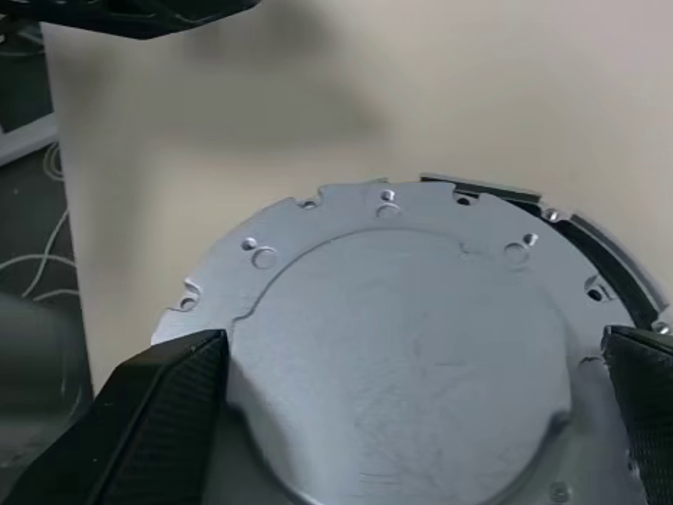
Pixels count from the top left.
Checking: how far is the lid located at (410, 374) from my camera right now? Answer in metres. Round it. About 0.09 m from the camera.
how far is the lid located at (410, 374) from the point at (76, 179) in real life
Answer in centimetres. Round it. Just about 13 cm.
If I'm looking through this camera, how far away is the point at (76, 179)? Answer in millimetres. About 170 mm from the camera.
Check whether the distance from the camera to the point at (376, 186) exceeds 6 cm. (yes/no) Yes.
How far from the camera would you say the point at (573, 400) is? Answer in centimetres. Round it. Maybe 9 cm.
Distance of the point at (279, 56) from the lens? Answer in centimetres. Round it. Maybe 18 cm.
